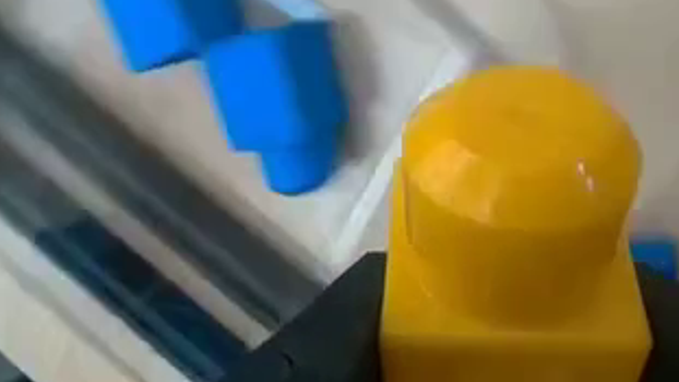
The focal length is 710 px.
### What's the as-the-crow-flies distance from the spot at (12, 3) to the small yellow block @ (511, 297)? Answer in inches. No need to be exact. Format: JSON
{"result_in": 13}

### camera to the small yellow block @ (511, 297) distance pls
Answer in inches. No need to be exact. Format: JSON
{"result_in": 3}

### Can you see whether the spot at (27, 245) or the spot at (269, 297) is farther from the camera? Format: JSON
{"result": "spot at (27, 245)"}

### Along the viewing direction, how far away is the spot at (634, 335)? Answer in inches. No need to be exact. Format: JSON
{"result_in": 3}

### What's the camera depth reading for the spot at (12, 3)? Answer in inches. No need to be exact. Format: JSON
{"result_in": 13}

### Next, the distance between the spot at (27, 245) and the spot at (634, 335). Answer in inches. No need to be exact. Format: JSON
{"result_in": 15}

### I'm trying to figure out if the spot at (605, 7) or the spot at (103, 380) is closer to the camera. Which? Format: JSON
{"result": "spot at (605, 7)"}

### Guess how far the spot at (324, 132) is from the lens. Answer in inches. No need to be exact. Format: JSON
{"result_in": 10}

